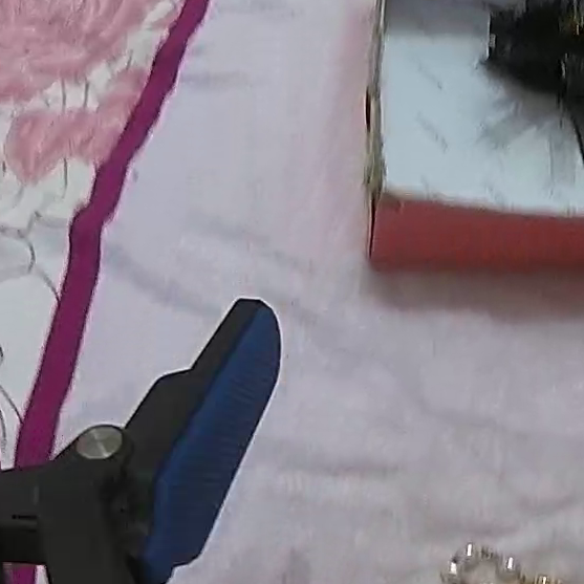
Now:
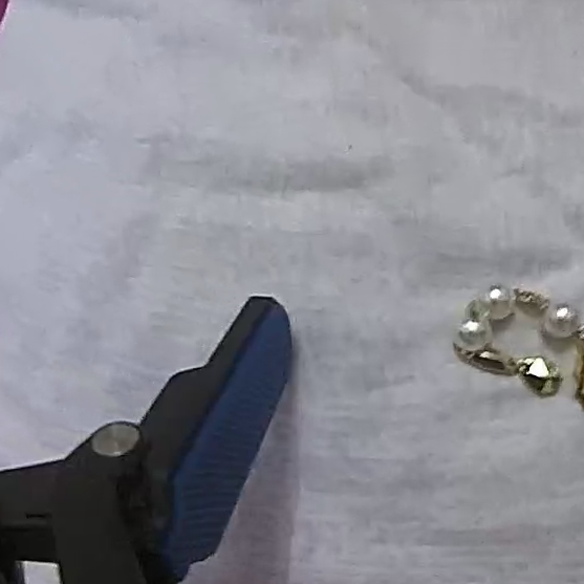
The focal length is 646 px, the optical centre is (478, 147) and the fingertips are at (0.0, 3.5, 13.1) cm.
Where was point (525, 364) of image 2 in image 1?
out of view
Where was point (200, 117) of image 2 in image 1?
[276, 416]
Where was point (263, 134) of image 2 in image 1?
[320, 433]
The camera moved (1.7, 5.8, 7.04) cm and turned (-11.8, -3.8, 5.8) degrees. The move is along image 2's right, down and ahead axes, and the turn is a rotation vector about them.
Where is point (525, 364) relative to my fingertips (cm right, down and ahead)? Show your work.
Same point in image 1: out of view, so can't triangulate
Depth ~ 12.2 cm
Right of the camera ~ 0.9 cm
Down from the camera ~ 4.3 cm
Offset = (right, down, depth) - fingertips = (0.9, 4.3, 12.2) - (0.0, 3.5, 13.1) = (0.9, 0.8, -0.9) cm
Is that point where the fingertips would close? yes
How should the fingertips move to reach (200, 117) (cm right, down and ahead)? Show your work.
Same point in image 1: (276, 416)
Lens distortion: too large to triangulate
Depth ~ 13.8 cm
Right of the camera ~ -6.3 cm
Down from the camera ~ -0.7 cm
Offset = (right, down, depth) - fingertips = (-6.3, -0.7, 13.8) - (0.0, 3.5, 13.1) = (-6.3, -4.2, 0.7) cm
Is that point where the fingertips would close? no
